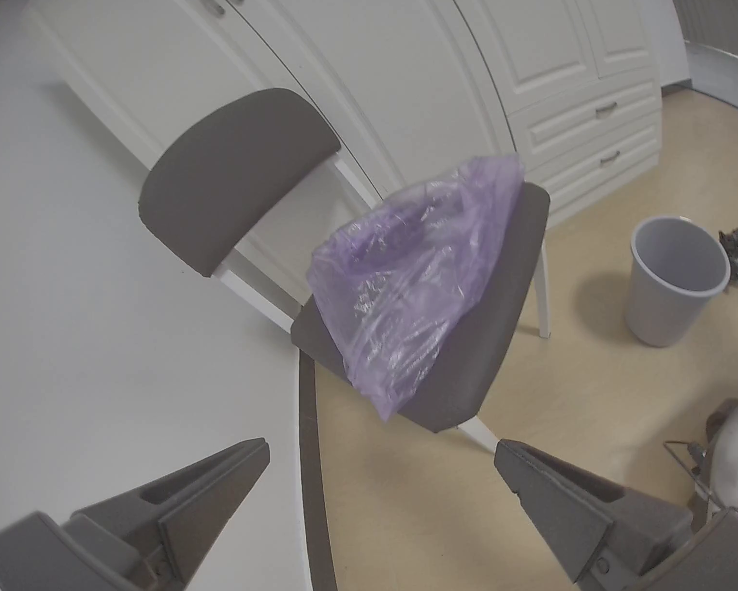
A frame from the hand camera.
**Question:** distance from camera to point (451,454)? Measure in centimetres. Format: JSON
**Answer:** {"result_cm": 53}

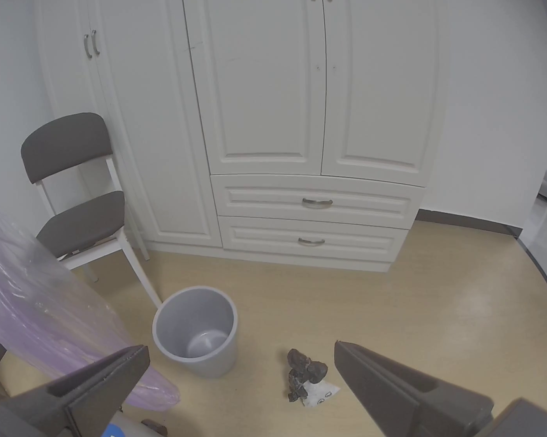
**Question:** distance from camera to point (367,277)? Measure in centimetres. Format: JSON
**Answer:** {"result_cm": 89}

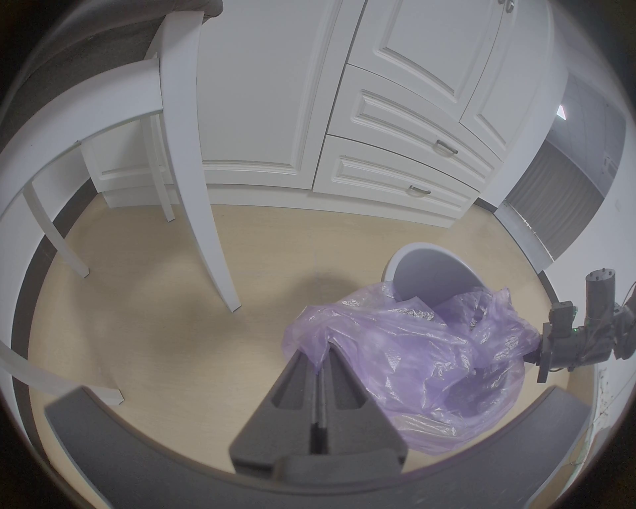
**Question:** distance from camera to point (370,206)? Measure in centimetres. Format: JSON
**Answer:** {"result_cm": 62}

